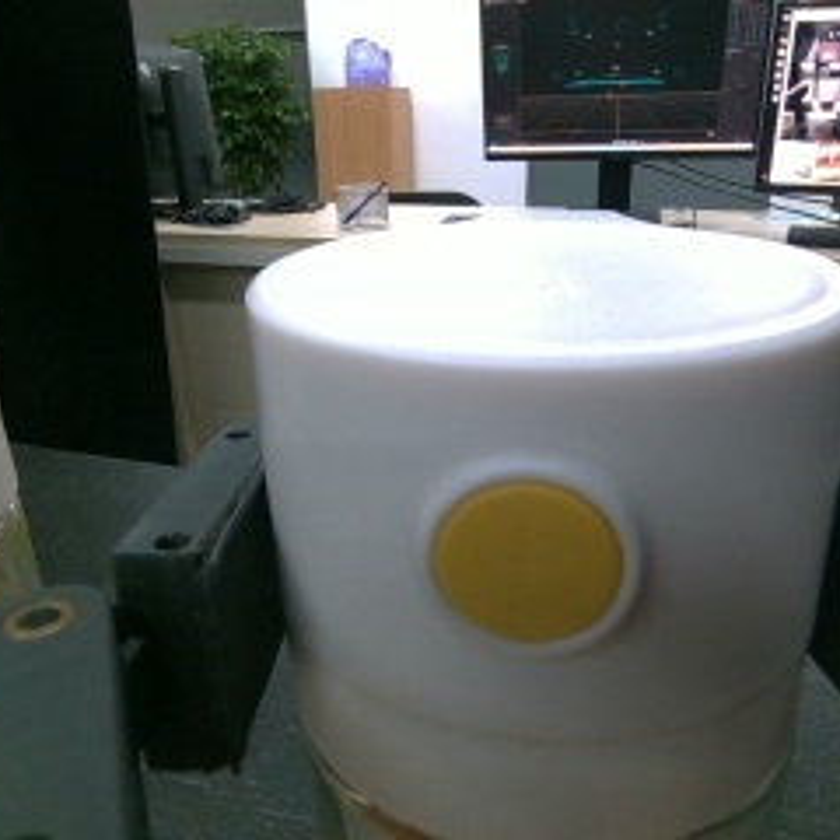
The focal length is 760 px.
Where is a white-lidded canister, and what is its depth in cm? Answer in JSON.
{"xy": [554, 386], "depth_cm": 5.6}
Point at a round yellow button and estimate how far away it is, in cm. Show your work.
Location: (530, 561)
Endpoints: (435, 563), (621, 563)
Apparent size = 621 − 435 = 186 px
Real size ≈ 1.5 cm
Distance from the camera = focal length × real size / apparent size = 760 × 1.5 / 186 = 6.1 cm
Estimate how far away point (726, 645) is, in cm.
6.7
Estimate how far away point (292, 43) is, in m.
4.561
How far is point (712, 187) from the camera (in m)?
1.744
